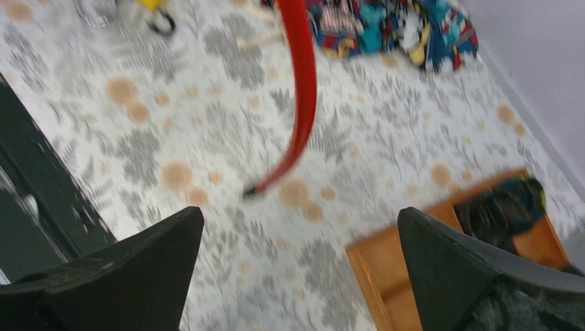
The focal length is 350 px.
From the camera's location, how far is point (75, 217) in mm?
455

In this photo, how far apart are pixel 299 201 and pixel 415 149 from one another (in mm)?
229

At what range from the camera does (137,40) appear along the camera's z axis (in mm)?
521

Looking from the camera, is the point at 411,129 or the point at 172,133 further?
the point at 411,129

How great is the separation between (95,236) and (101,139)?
13.1 centimetres

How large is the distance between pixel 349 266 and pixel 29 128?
1.593 ft

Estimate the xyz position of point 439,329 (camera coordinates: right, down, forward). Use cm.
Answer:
(4.5, 5.0, 10.3)

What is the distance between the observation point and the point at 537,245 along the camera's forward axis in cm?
57.4

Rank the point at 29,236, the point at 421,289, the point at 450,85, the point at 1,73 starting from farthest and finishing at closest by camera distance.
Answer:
the point at 450,85
the point at 1,73
the point at 29,236
the point at 421,289

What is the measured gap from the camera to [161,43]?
52.8 cm

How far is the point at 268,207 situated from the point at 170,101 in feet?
0.70

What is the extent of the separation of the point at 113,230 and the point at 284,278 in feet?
0.79

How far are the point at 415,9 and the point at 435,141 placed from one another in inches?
8.84

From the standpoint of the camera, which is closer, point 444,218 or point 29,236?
point 29,236

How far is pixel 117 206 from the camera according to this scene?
470mm

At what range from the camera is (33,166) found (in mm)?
456

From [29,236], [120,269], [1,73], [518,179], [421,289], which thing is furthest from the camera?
[518,179]

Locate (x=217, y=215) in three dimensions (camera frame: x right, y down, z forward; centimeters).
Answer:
(-10.6, 7.1, 49.7)

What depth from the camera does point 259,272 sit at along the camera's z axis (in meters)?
0.49

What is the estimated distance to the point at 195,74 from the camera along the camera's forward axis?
530mm

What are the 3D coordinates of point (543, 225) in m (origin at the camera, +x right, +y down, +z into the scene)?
(0.424, 0.102, 0.567)

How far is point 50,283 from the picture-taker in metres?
0.07

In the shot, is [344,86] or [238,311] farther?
[344,86]
